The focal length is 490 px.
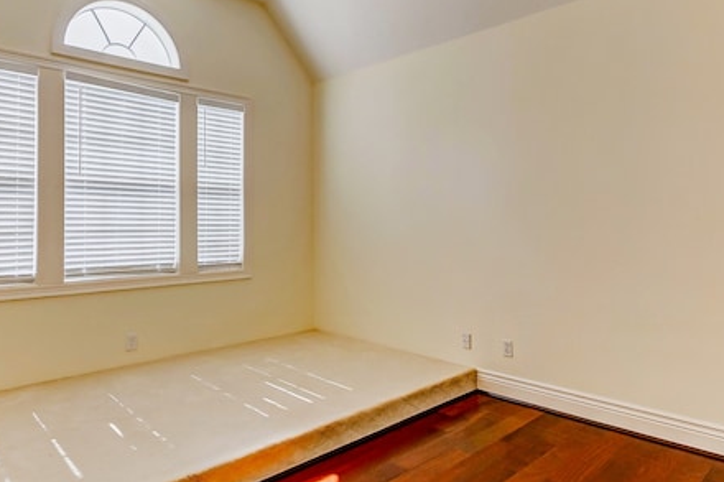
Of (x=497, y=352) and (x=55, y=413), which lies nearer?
(x=55, y=413)

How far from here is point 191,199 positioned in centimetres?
406

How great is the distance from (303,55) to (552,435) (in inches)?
148

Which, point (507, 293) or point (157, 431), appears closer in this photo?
point (157, 431)

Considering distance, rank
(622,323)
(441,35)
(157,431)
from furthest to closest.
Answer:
1. (441,35)
2. (622,323)
3. (157,431)

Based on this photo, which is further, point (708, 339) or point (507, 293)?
point (507, 293)

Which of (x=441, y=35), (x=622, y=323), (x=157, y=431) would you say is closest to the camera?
(x=157, y=431)

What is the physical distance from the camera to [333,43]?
441cm

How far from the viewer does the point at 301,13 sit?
429 cm

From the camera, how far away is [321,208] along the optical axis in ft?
16.2

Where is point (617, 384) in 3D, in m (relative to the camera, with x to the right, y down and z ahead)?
(1.54, 0.86, 3.23)

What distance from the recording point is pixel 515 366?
144 inches

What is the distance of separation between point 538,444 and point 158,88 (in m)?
3.62

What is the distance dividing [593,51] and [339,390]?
2.72 m

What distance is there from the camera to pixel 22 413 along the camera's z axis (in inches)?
110

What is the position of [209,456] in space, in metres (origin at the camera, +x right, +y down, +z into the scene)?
(-0.74, 1.03, 2.40)

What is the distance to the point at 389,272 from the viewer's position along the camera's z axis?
439 centimetres

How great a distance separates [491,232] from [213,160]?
2388 mm

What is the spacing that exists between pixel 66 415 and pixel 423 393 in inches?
86.0

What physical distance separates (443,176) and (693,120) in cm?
163

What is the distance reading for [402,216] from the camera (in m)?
4.27

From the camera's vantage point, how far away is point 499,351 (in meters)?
3.72

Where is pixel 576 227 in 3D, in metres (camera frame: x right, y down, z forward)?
(1.38, -0.10, 3.32)
